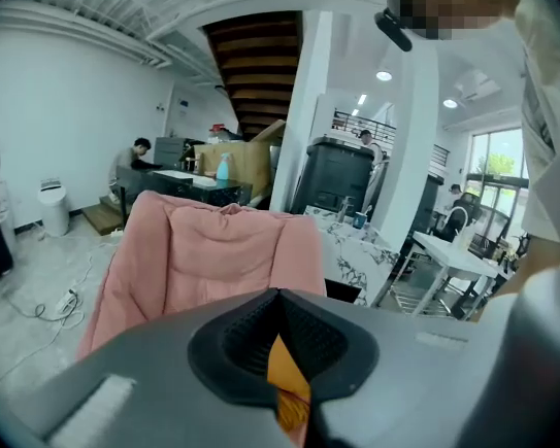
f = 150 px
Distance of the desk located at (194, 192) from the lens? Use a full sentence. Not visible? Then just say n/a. The z-distance from the camera to the desk located at (194, 192) is 670 millimeters.
